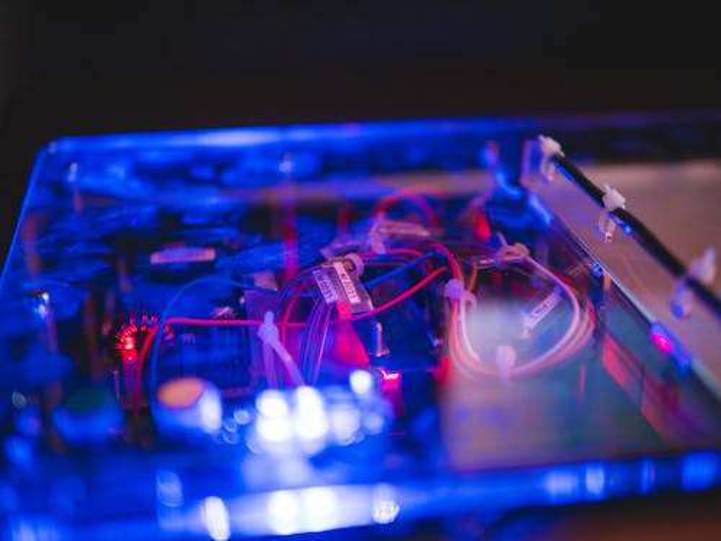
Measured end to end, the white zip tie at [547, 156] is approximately 2.0 cm.
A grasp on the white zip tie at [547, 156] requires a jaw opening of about 1.0 cm.
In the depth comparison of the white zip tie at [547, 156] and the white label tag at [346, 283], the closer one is the white label tag.
